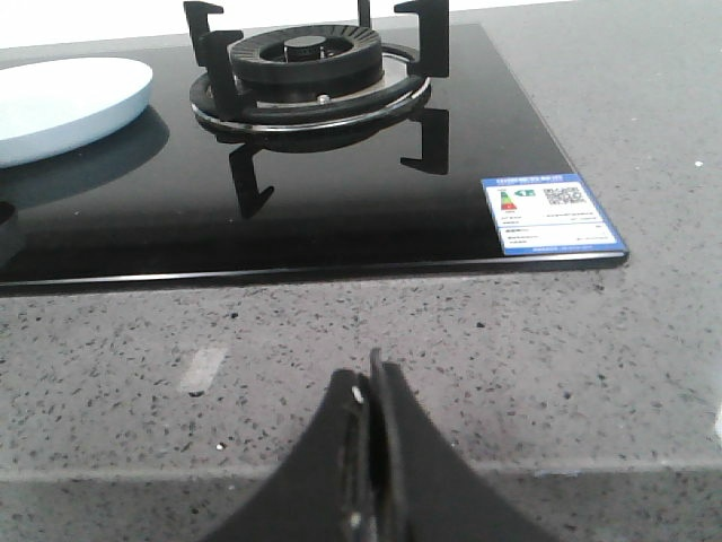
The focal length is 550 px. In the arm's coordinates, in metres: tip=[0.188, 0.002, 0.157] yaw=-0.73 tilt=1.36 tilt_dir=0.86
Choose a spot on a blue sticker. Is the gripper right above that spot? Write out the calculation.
Blue sticker: at (549, 212)
Going straight down, the gripper lands at: (390, 531)
Offset right in the picture ~ 0.077 m
Offset up in the picture ~ 0.135 m
Picture right, in the arm's axes = (cos(yaw), sin(yaw)) = (cos(-0.73), sin(-0.73)) = (0.745, -0.667)
Picture up, in the arm's axes = (-sin(yaw), cos(yaw)) = (0.667, 0.745)
Move = offset right * picture right + offset up * picture up = 0.077 * (0.745, -0.667) + 0.135 * (0.667, 0.745) = (0.147, 0.049) m
Target = tip + move = (0.188, 0.002) + (0.147, 0.049) = (0.335, 0.051) m
Length of the move = sqrt(0.147**2 + 0.049**2) = 0.155 m
Lined up (within 0.02 m)? 0.155 >= 0.02, so no
